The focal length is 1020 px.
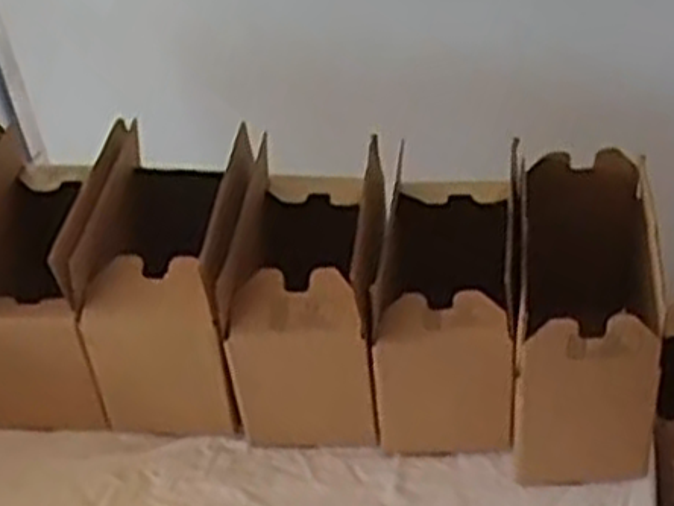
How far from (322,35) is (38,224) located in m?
0.374

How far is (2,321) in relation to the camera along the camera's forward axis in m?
0.809

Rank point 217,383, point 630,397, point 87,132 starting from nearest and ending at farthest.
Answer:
point 630,397 → point 217,383 → point 87,132

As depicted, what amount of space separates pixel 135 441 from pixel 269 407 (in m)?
0.128

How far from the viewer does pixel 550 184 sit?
33.32 inches

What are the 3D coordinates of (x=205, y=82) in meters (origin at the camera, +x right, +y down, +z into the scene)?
(-0.157, -0.203, 1.257)

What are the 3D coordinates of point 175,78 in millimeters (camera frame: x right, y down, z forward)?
(-193, -209, 1262)

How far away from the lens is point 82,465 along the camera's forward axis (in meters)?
0.854

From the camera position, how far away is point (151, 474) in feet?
2.761

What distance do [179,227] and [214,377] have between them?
15.4 cm

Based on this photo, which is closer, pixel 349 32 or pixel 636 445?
pixel 636 445

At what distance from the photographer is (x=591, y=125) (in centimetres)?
119.6

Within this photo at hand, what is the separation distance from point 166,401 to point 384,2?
45.8 cm

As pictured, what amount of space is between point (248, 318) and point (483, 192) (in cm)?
22.7

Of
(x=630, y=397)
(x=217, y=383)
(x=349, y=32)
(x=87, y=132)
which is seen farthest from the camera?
(x=87, y=132)

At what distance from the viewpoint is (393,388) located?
78.1 centimetres

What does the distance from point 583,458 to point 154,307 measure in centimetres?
34.8

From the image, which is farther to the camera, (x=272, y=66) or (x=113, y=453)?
(x=272, y=66)

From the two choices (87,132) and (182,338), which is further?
(87,132)

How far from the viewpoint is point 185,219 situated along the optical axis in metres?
0.893

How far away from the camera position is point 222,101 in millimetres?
1269

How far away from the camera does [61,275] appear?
2.534ft

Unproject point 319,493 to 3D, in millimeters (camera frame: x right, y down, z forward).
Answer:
(-14, 193, 817)
